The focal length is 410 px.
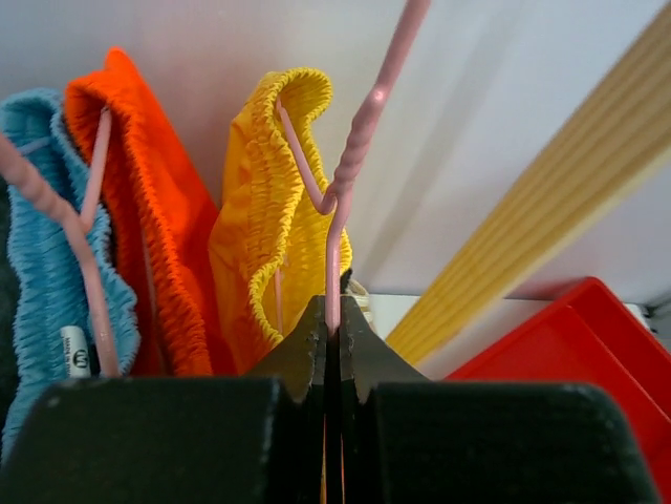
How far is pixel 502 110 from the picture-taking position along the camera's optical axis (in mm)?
380

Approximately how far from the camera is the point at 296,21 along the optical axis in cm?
29.5

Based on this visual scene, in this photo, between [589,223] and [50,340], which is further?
[589,223]

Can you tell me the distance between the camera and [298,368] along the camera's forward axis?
3.24 inches

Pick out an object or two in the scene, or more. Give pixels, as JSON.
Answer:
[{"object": "hanger", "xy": [351, 156]}]

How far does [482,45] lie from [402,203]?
0.198 metres

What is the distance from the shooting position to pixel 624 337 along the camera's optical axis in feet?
2.245

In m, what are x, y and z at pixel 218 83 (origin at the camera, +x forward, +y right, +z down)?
(0.332, -0.098, -0.140)

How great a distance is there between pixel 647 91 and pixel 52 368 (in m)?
0.290

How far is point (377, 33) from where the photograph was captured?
1.009 ft

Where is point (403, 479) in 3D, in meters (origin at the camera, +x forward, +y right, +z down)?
(0.030, 0.005, 0.016)

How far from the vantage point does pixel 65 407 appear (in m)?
0.033

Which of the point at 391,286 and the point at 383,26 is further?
the point at 391,286

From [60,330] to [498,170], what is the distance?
1.383 feet

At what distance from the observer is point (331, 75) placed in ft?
1.097

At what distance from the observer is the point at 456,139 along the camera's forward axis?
15.93 inches

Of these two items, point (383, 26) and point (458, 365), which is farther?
point (458, 365)

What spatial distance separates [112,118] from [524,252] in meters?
0.246
